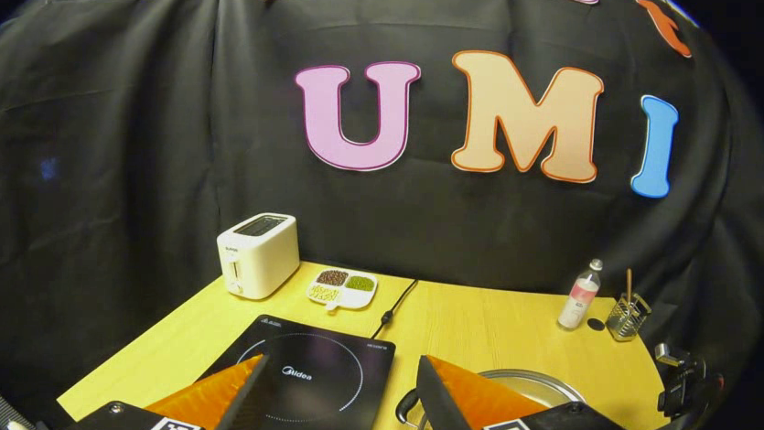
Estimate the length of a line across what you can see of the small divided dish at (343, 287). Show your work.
Actual span ≈ 15.9 cm
Edge pixels: (306, 289), (375, 289)
Span in pixels = 375 − 306 = 69 px
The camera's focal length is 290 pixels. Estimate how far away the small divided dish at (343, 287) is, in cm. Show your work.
Depth = focal length × actual span / span in pixels = 290 × 15.9 / 69 = 66.8 cm
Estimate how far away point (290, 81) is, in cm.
61.6
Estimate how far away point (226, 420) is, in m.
0.080
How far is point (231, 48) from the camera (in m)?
0.617
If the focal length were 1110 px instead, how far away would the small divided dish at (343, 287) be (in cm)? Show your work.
Depth = focal length × actual span / span in pixels = 1110 × 15.9 / 69 = 255.8 cm
